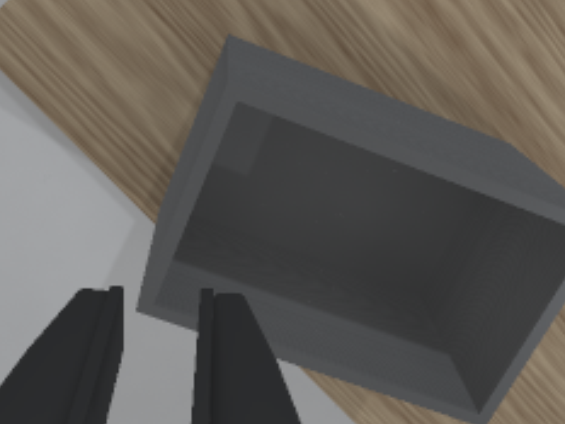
i need the depth for the bin at (x=367, y=236)
0.242 meters
what's the real distance the spot at pixel (x=18, y=204) to the bin at (x=367, y=236)
0.126 meters
I'm wondering how far the spot at pixel (x=103, y=219) is from the spot at pixel (x=374, y=178).
0.098 meters
The spot at pixel (x=103, y=219): more than 0.6 meters from the lens or not?
no
So how far away from us is the spot at pixel (x=374, y=178) in this picture?
0.233 meters
